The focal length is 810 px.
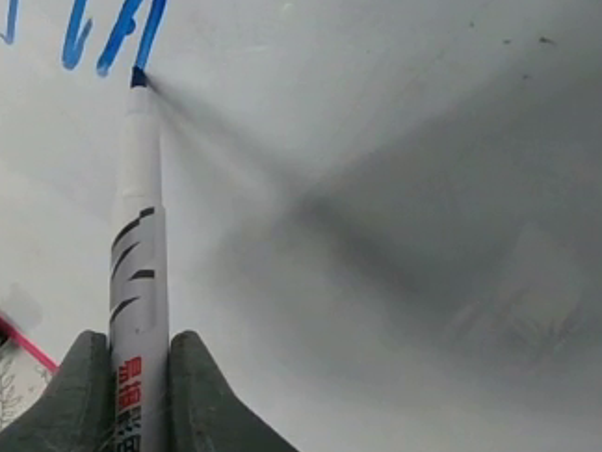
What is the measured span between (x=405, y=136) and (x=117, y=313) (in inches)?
2.26

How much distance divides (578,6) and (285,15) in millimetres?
47

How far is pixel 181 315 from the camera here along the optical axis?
220 mm

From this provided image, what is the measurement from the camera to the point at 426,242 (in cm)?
15.6

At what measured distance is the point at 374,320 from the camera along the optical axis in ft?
0.587

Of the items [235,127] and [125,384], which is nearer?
[125,384]

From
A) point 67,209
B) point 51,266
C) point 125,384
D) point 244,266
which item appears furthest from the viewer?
point 51,266

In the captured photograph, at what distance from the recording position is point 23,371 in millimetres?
321

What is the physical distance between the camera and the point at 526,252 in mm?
145

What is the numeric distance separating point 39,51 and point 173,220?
0.051m

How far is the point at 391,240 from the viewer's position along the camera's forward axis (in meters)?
0.161

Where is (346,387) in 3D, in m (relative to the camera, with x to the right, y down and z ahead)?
(0.010, 0.039, 0.198)

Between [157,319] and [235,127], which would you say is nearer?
[157,319]

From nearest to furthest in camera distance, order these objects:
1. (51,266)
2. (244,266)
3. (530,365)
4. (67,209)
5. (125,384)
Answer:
(125,384), (530,365), (244,266), (67,209), (51,266)

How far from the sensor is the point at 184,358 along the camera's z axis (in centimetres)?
12.2

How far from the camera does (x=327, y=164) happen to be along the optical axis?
15.7 centimetres

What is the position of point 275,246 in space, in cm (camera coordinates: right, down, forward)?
(-0.6, 0.5, 18.0)

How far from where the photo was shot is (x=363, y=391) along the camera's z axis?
0.196m

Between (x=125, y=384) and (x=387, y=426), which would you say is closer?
(x=125, y=384)

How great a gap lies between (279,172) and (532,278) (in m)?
0.051

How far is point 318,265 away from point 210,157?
33mm

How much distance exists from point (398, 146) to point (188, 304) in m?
0.090

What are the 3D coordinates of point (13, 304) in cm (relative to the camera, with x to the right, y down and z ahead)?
(-10.4, 2.8, 27.8)
